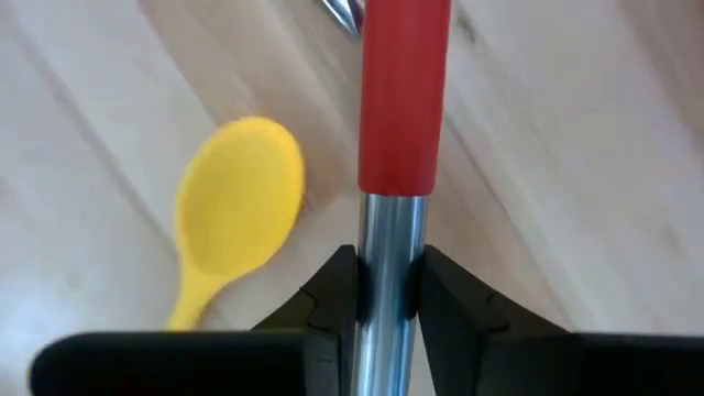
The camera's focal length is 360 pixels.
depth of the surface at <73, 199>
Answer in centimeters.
15.0 cm
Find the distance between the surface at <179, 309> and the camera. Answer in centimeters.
14.2 cm
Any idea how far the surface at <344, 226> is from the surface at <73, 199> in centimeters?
11.5 cm
